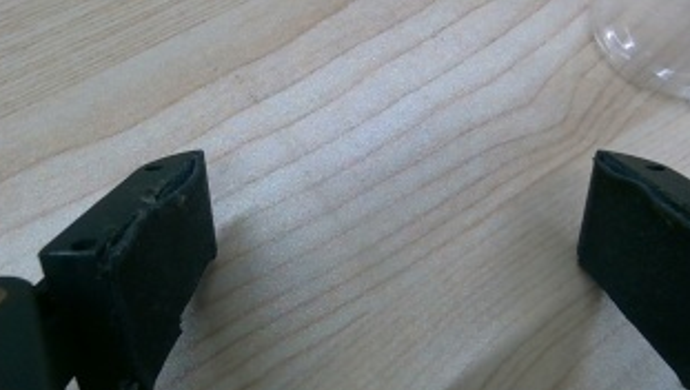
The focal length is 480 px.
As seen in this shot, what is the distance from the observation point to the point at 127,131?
0.12 m

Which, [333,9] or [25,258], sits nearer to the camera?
[25,258]

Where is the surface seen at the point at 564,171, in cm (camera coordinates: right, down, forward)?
(5.1, -0.5, 10.9)

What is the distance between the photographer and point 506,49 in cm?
12.4

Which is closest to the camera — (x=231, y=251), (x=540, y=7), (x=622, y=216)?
(x=622, y=216)

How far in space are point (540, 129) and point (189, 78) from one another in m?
0.09

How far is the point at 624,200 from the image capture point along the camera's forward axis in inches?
3.05

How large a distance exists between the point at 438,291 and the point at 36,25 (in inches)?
4.86

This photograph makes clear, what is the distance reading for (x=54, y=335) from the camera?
63 millimetres

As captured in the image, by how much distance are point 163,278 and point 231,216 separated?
3.2cm

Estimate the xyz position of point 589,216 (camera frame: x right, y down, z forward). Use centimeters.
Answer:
(4.5, 0.4, 8.7)

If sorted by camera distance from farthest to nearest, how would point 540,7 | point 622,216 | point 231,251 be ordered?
point 540,7 → point 231,251 → point 622,216

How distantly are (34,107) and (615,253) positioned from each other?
0.13 m

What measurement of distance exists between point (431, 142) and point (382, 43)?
0.105ft

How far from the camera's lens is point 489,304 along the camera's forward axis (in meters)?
0.10

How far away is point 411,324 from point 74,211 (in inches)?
3.03

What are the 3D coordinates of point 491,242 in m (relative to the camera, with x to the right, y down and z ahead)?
(0.032, 0.010, 0.103)

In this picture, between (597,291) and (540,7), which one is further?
(540,7)

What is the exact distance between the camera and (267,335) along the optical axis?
0.316ft

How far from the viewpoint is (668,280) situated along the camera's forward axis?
7.0cm

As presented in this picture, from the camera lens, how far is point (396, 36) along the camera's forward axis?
0.414ft

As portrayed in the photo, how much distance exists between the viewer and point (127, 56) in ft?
0.41
